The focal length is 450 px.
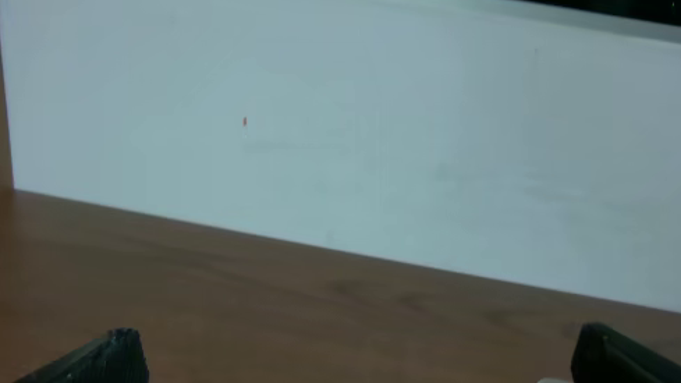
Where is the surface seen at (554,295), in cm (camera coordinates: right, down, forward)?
(30.6, 14.9, 63.8)

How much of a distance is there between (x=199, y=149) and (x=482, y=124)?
0.394m

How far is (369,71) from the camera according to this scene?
58.6 centimetres

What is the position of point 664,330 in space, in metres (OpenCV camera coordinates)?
(0.435, 0.187, 0.593)

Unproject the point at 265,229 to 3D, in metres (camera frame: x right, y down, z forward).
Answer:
(-0.112, 0.056, 0.678)

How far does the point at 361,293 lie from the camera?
573mm

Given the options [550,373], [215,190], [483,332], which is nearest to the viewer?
[550,373]

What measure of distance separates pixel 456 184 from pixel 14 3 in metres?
0.655

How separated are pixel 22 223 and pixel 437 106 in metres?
0.575

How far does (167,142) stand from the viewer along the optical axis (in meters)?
0.657

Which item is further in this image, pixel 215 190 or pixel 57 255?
pixel 215 190

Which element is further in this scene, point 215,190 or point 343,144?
point 215,190

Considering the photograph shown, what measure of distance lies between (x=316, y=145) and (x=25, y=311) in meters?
0.378

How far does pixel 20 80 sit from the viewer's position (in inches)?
25.89

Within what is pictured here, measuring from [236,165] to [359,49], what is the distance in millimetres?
238

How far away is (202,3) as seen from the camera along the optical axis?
1.931 ft

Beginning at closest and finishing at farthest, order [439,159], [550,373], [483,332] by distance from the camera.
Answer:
[550,373], [483,332], [439,159]

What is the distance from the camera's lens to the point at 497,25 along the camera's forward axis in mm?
548

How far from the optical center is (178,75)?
623 mm

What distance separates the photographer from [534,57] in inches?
21.80

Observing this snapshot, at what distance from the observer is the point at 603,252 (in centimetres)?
61.9

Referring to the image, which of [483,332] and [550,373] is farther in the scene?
[483,332]

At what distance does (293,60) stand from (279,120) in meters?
0.083
